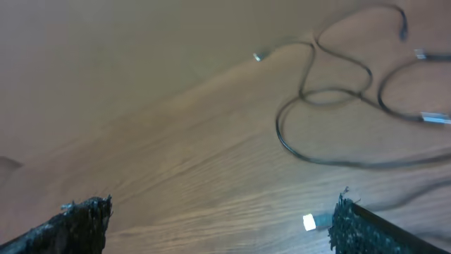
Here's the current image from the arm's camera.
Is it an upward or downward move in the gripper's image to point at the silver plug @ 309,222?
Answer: down
